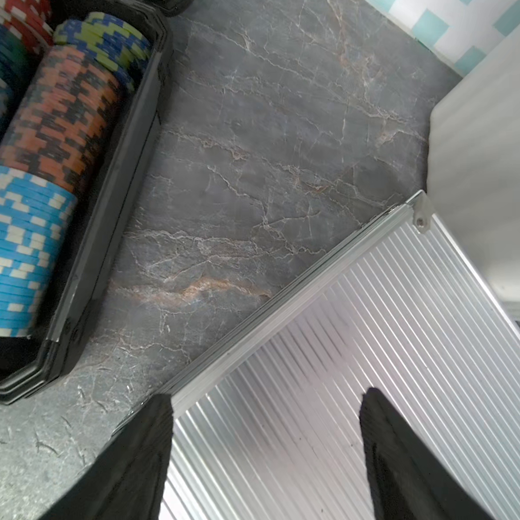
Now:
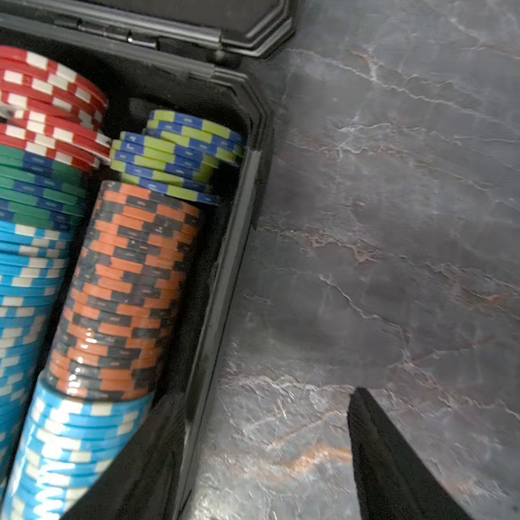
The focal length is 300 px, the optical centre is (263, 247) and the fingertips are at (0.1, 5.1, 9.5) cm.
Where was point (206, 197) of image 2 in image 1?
[124, 72]
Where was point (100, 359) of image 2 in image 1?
[40, 150]
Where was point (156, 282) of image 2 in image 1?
[85, 113]
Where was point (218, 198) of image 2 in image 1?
[132, 81]
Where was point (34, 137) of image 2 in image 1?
out of view
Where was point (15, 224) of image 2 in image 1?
out of view
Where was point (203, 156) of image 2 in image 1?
[123, 46]
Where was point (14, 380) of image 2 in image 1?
out of view
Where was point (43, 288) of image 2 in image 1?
out of view
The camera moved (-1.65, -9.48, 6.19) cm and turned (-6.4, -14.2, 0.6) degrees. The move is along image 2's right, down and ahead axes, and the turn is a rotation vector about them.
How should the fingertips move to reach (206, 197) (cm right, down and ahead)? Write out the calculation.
In image 1: (124, 72)
Lens distortion: small, but non-square pixels can throw off triangulation
Depth by eye ≈ 11.2 cm
Right of the camera = (x - centre x) · depth / focal length = (206 - 263) · 11.2 / 300 = -2.1 cm
Down from the camera = (y - centre y) · depth / focal length = (197 - 247) · 11.2 / 300 = -1.9 cm
Offset = (right, down, depth) - fingertips = (-2.1, -1.9, 11.2) - (0.1, 5.1, 9.5) = (-2.2, -7.0, 1.7) cm
Between the fingers? no
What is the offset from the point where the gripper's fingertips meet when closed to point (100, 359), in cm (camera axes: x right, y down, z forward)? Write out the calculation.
In image 1: (40, 150)
Lens distortion: small
With the camera's turn undone = (40, 150) rotated by (6.4, 14.2, -0.6) degrees = (132, 129)
Shift in y = 129 - 359 = -230 px
Pixels from centre = 129 - 247 = -118 px
Depth = (focal length · move down - pixels from centre · move ahead) / shift = (300 · (-9.48) - (-118) · 6.19) / (-230) = (-2844 - (-730.42)) / (-230) = -2113.58 / (-230) = 9.2 cm
Right of the camera ≈ -5.0 cm
Down from the camera ≈ 3.2 cm
Offset = (right, down, depth) - fingertips = (-5.0, 3.2, 9.2) - (0.1, 5.1, 9.5) = (-5.1, -1.9, -0.3) cm
Between the fingers? no
